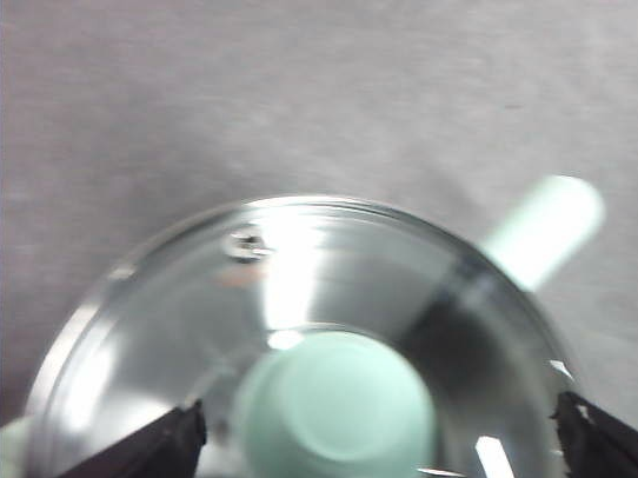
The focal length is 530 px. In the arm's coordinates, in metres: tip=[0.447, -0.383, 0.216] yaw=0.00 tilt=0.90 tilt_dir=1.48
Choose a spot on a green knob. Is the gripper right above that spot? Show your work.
Green knob: pixel (334, 427)
Spot straight below the gripper: (386, 411)
Error right in the picture ≈ -0.012 m
Error up in the picture ≈ -0.006 m
Picture right, in the arm's axes = (cos(yaw), sin(yaw)) = (cos(0.00), sin(0.00)) = (1.000, 0.000)
Picture up, in the arm's axes = (-sin(yaw), cos(yaw)) = (0.000, 1.000)
Move = error right × picture right + error up × picture up = -0.012 × (1.000, 0.000) + (-0.006) × (0.000, 1.000) = (-0.012, -0.006) m
Target = tip + move = (0.447, -0.383) + (-0.012, -0.006) = (0.435, -0.389) m
Distance to move = √((-0.012)² + (-0.006)²) = 0.013 m
Lined up (within 0.02 m)? 0.013 < 0.02, so yes
